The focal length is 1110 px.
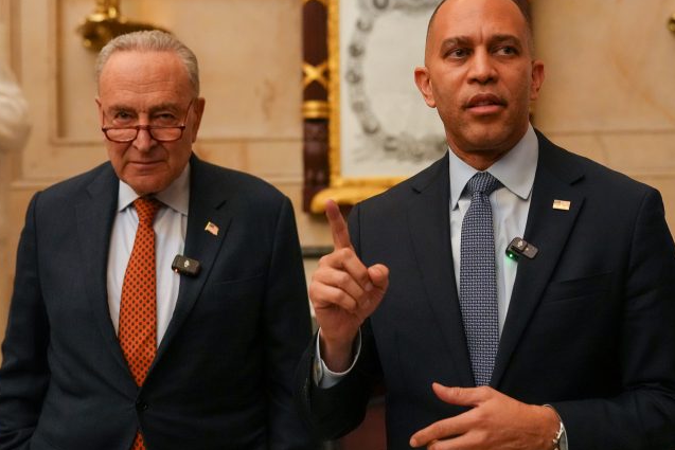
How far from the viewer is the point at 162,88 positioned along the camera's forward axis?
2389 mm

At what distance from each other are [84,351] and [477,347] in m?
0.91

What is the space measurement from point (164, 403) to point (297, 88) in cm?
335

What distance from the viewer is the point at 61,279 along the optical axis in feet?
8.12

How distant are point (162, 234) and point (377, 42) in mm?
3025

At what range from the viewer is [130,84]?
2.38m

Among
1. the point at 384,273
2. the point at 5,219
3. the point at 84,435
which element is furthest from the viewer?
the point at 5,219

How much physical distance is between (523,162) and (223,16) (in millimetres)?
3724

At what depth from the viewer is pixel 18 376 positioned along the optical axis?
2.58m

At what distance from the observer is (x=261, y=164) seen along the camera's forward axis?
5567 millimetres

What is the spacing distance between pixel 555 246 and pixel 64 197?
1.20 m

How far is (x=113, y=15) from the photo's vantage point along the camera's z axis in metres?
5.30

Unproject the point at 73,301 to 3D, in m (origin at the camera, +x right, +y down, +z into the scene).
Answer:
(-0.58, 0.17, 2.43)

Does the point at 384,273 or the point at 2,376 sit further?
the point at 2,376

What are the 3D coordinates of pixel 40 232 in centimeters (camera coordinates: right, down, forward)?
(-69, 2, 257)

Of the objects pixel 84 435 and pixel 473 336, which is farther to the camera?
pixel 84 435

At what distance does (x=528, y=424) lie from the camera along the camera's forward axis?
1.77 meters

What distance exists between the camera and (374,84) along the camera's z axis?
535 cm

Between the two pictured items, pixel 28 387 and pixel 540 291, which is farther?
pixel 28 387

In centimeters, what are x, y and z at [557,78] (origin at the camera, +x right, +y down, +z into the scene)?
(108, -71, 539)

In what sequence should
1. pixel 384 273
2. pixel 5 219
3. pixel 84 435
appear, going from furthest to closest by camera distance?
1. pixel 5 219
2. pixel 84 435
3. pixel 384 273

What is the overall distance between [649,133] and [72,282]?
3.58 m

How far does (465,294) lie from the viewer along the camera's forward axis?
2.01m
